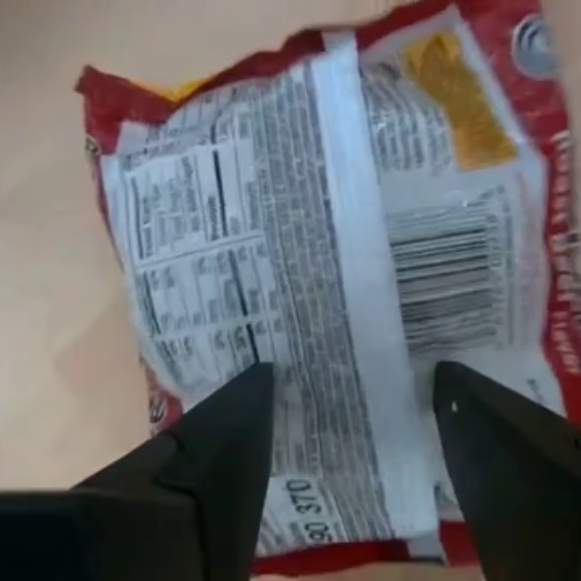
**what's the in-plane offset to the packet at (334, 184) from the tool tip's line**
left by 0.6 cm; up by 3.9 cm

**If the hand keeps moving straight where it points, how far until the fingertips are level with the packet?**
1.9 cm

